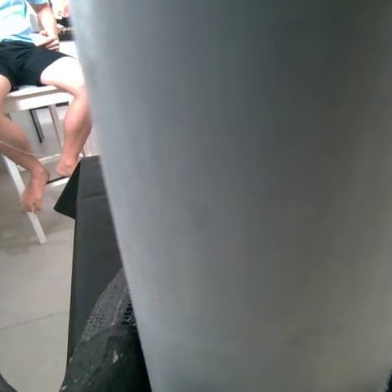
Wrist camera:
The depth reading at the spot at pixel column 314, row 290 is 5.3 centimetres.
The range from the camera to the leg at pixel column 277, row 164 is 4.5 centimetres.
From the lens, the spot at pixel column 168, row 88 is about 4.4 centimetres away.
